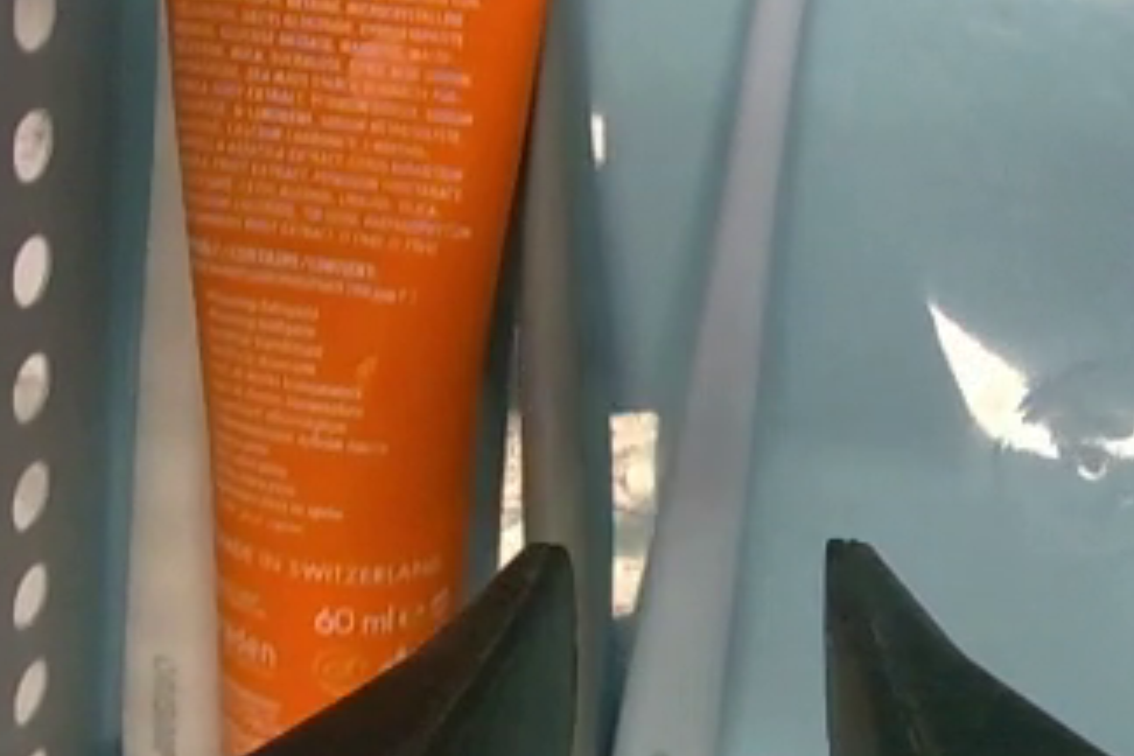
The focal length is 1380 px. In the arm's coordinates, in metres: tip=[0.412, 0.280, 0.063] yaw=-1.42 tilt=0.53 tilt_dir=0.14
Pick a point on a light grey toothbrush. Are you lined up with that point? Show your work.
Light grey toothbrush: pixel (684, 631)
Spot straight below the gripper: (708, 446)
Offset right in the image ~ -0.004 m
Offset up in the image ~ -0.029 m
Image right, in the arm's axes = (cos(yaw), sin(yaw)) = (cos(-1.42), sin(-1.42)) = (0.150, -0.989)
Image up, in the arm's axes = (-sin(yaw), cos(yaw)) = (0.989, 0.150)
Move = offset right * image right + offset up * image up = -0.004 * (0.150, -0.989) + (-0.029) * (0.989, 0.150) = (-0.029, 0.000) m
New position = tip + move = (0.412, 0.280) + (-0.029, 0.000) = (0.383, 0.280) m
Distance to move = sqrt((-0.029)**2 + 0.000**2) = 0.029 m
Lined up (within 0.02 m)? 0.029 >= 0.02, so no
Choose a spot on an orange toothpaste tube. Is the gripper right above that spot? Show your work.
Orange toothpaste tube: pixel (358, 1)
Spot straight below the gripper: (708, 446)
Offset right in the image ~ -0.037 m
Offset up in the image ~ 0.059 m
Image right, in the arm's axes = (cos(yaw), sin(yaw)) = (cos(-1.42), sin(-1.42)) = (0.150, -0.989)
Image up, in the arm's axes = (-sin(yaw), cos(yaw)) = (0.989, 0.150)
Move = offset right * image right + offset up * image up = -0.037 * (0.150, -0.989) + 0.059 * (0.989, 0.150) = (0.053, 0.045) m
New position = tip + move = (0.412, 0.280) + (0.053, 0.045) = (0.465, 0.325) m
Distance to move = sqrt(0.053**2 + 0.045**2) = 0.070 m
Lined up (within 0.02 m)? 0.070 >= 0.02, so no
